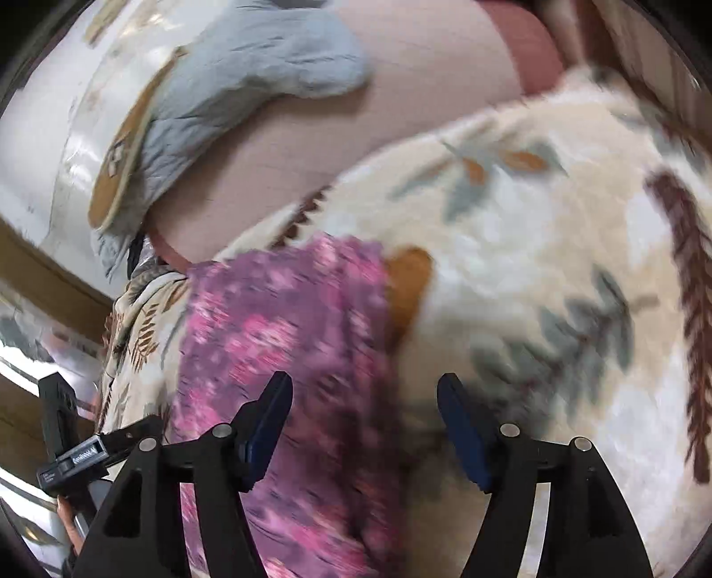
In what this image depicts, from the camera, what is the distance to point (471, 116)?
0.773 ft

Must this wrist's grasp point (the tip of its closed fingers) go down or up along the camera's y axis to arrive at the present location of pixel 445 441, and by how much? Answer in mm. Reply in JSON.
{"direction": "down", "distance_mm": 32}

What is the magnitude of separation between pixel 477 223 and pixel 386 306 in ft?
0.272

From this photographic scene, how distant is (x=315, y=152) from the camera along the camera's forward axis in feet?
1.032

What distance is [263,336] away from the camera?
0.194 m

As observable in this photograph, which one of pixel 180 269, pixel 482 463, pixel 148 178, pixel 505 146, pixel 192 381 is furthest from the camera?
pixel 180 269

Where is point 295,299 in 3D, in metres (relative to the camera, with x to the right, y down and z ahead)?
(-0.047, -0.003, 0.195)

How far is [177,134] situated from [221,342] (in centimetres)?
26.4

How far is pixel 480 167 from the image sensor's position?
18.8cm

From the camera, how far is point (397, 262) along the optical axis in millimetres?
188

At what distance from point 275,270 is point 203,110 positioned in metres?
0.227

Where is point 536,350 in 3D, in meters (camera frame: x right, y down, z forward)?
(0.084, 0.022, 0.111)

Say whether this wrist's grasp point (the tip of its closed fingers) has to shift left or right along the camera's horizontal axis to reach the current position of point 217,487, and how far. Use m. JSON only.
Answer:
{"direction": "left", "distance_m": 0.037}

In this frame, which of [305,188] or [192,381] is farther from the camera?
[305,188]

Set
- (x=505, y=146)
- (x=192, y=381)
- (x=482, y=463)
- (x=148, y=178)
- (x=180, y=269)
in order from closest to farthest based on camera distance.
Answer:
1. (x=482, y=463)
2. (x=505, y=146)
3. (x=192, y=381)
4. (x=148, y=178)
5. (x=180, y=269)

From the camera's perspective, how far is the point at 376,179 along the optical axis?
0.254 meters

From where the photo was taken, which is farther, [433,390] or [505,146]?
[505,146]

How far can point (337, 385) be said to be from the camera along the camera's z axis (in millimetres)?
153

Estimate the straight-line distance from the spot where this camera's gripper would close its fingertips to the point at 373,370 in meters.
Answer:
0.023

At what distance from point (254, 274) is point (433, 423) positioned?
0.191m

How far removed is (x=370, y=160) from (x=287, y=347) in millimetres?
228

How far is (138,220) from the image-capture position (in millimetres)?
332

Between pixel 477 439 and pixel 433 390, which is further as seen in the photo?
pixel 433 390

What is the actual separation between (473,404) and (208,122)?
37.1 cm

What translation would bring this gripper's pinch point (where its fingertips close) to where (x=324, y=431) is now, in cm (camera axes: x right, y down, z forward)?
(-2.1, 3.4, 1.0)

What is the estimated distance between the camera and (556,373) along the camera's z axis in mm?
100

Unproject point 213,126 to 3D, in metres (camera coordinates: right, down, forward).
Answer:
(-0.181, -0.217, 0.248)
